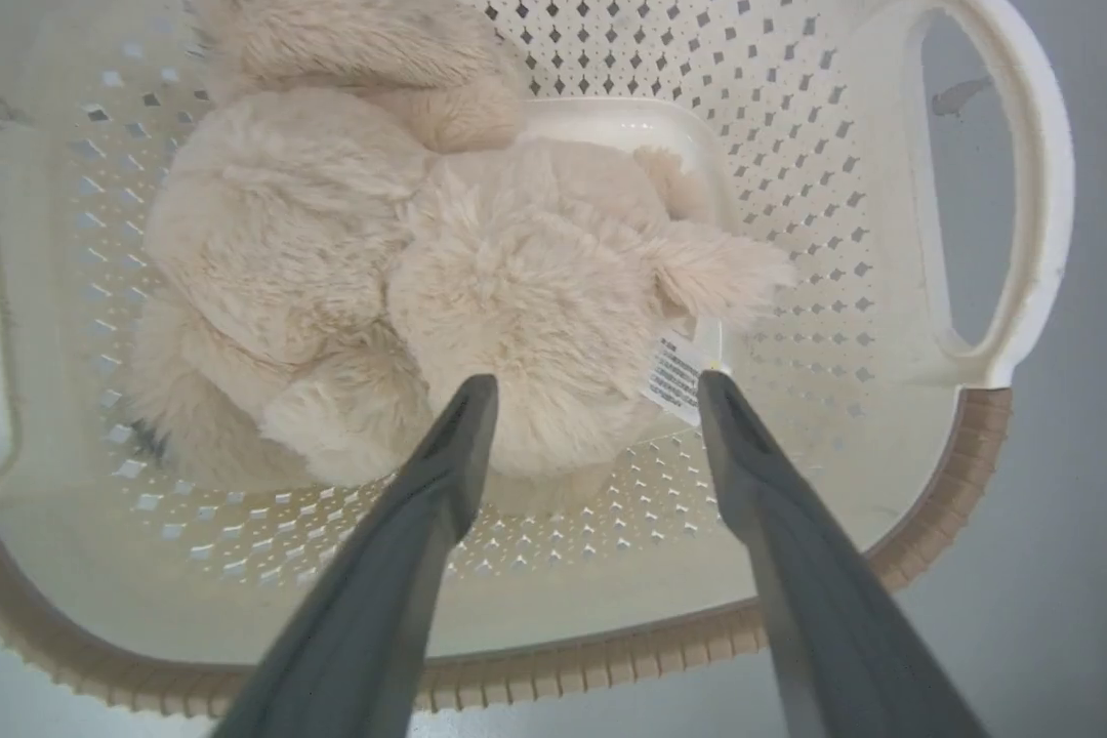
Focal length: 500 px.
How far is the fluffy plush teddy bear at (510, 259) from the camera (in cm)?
16.3
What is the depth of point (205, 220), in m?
0.154
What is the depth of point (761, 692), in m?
0.294
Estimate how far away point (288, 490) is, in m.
0.210
